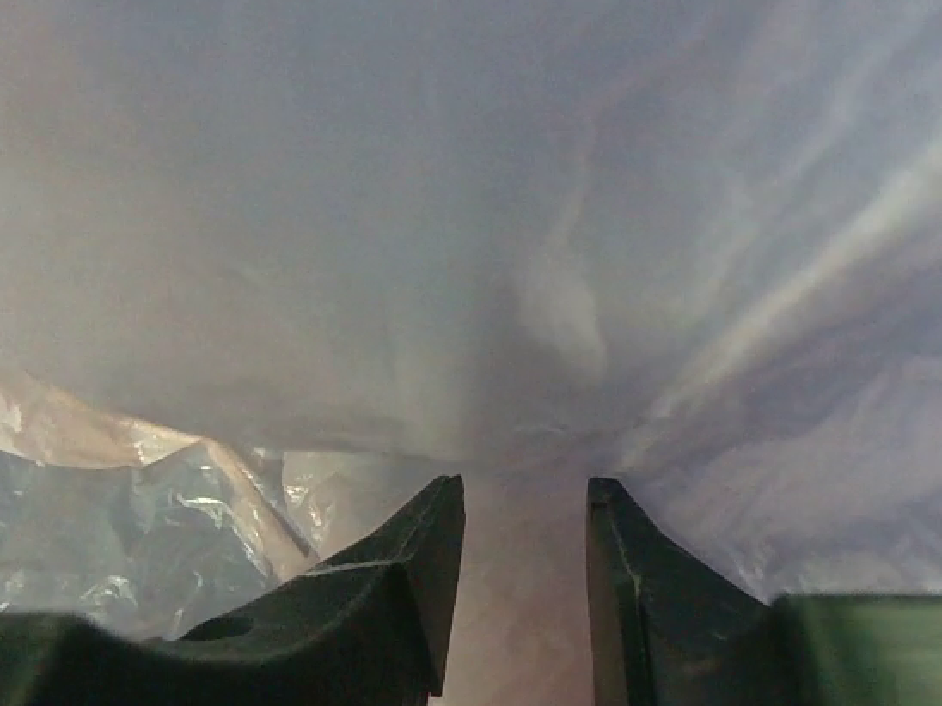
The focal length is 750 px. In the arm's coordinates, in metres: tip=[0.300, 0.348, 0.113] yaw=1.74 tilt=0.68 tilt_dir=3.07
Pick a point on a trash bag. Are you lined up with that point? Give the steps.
Trash bag: pixel (367, 169)
Spot straight below the gripper: (499, 452)
Offset right in the image ≈ -0.028 m
Offset up in the image ≈ 0.065 m
Image right, in the arm's axes = (cos(yaw), sin(yaw)) = (cos(1.74), sin(1.74)) = (-0.168, 0.986)
Image up, in the arm's axes = (-sin(yaw), cos(yaw)) = (-0.986, -0.168)
Move = offset right × image right + offset up × image up = -0.028 × (-0.168, 0.986) + 0.065 × (-0.986, -0.168) = (-0.059, -0.039) m
Target = tip + move = (0.300, 0.348) + (-0.059, -0.039) = (0.241, 0.309) m
Distance to move = √((-0.059)² + (-0.039)²) = 0.071 m
Lined up (within 0.02 m)? 0.071 ≥ 0.02, so no
